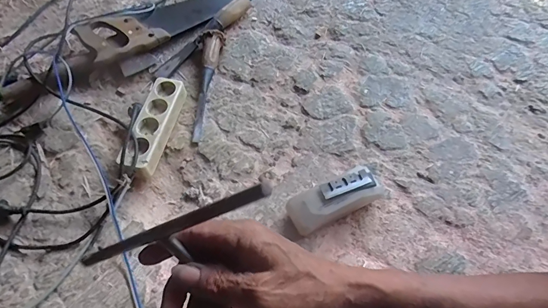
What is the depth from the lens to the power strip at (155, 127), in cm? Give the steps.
Edges: (179, 80), (138, 176)
Physical size across the line of sight ≈ 19.5 cm
Size in the image = √((179 − 138)² + (176 − 80)²) = 104 px
Focal length ≈ 370 px
Depth = focal length × physical size / size in the image = 370 × 19.5 / 104 = 69.4 cm
